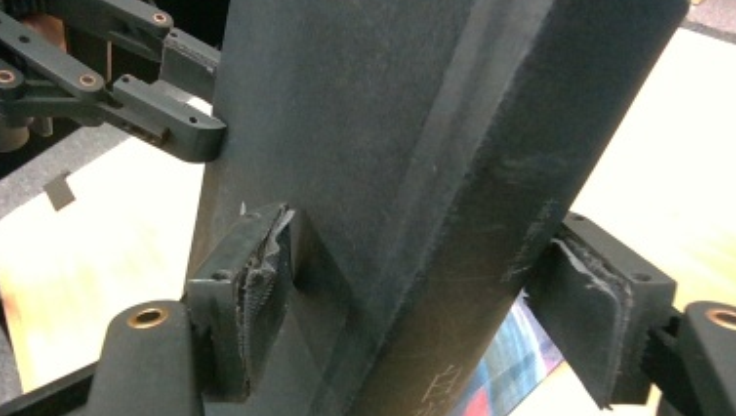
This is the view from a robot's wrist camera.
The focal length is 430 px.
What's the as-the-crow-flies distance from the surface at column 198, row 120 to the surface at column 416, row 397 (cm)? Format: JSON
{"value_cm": 12.9}
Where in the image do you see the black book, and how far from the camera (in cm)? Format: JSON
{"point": [420, 135], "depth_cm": 6.6}
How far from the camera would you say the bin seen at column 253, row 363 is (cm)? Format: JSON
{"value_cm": null}
